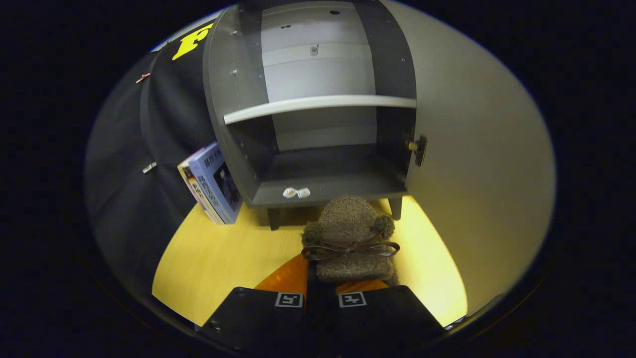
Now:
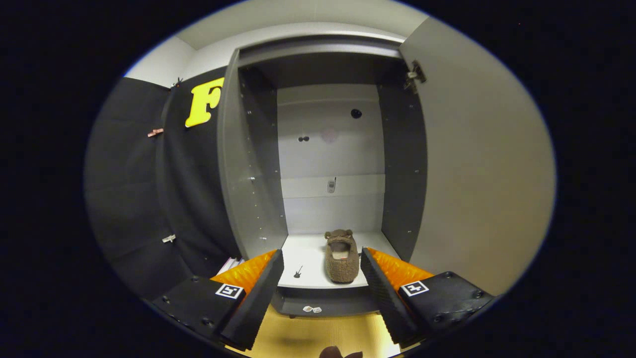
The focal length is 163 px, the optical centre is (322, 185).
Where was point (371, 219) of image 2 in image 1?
[363, 86]
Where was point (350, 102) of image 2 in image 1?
[328, 7]
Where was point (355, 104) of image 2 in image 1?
[333, 8]
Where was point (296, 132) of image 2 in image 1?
[278, 24]
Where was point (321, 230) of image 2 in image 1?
hidden
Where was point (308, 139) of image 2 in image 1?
[290, 26]
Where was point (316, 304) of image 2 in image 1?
[301, 183]
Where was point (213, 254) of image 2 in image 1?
hidden
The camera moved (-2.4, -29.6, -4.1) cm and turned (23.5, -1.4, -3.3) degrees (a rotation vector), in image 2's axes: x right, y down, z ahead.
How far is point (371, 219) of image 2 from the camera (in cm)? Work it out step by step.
Match in image 1: (363, 86)
Lens distortion: too large to triangulate
Depth by eye ≈ 56.1 cm
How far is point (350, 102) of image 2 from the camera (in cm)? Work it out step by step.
Match in image 1: (328, 7)
Lens distortion: too large to triangulate
Depth by eye ≈ 49.2 cm
